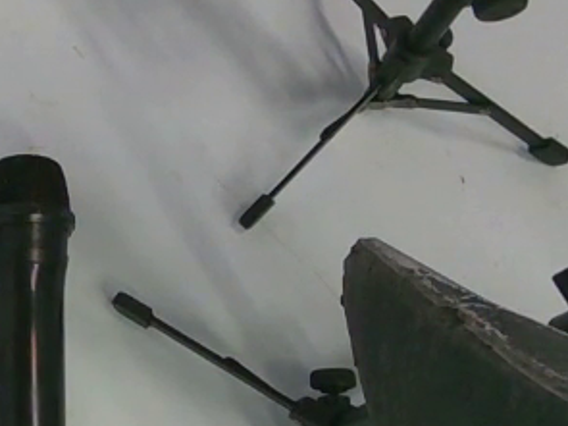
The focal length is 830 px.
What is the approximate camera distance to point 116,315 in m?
0.43

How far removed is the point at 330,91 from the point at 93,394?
227 millimetres

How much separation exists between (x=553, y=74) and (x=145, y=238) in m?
0.28

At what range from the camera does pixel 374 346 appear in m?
0.14

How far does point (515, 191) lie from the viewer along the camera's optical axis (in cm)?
51.8

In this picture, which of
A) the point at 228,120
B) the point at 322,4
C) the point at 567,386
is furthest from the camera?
the point at 322,4

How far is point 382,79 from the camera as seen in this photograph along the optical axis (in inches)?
17.92

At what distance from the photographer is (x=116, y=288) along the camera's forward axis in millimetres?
437

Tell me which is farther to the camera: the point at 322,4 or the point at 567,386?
the point at 322,4

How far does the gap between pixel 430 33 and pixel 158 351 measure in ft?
0.69

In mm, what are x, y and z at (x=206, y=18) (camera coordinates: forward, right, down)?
(509, -48, -120)

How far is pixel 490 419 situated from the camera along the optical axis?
102mm

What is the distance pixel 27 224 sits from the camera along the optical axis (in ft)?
1.29

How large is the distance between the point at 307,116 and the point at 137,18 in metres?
0.12

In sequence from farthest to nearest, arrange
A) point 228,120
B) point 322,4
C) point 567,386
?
point 322,4 → point 228,120 → point 567,386

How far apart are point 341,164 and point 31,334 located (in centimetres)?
20.7

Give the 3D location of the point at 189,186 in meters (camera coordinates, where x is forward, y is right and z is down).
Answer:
(0.467, -0.054, -0.015)

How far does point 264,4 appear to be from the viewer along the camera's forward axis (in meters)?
0.52

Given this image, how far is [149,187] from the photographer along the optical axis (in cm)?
46.0

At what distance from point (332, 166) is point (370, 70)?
0.196ft

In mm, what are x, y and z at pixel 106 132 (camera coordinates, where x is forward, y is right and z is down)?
(466, -102, -46)

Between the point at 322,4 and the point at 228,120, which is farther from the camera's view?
the point at 322,4
